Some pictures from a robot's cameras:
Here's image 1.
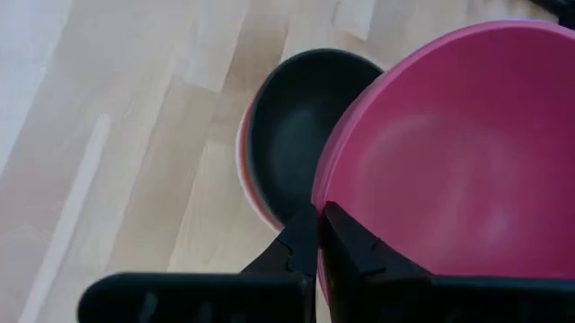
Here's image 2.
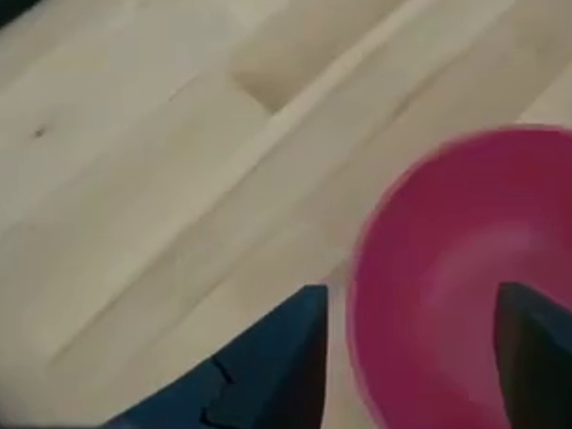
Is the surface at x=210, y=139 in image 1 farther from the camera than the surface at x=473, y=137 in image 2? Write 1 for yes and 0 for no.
1
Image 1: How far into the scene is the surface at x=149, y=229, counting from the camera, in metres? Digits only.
0.259
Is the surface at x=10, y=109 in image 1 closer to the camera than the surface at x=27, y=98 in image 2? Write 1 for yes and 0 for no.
1
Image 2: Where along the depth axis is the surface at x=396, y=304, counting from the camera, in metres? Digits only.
0.258
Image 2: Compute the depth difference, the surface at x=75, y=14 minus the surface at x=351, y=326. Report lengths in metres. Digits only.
0.127
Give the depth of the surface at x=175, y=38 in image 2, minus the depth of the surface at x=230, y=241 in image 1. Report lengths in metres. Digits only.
0.061
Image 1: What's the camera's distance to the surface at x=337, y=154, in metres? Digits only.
0.101
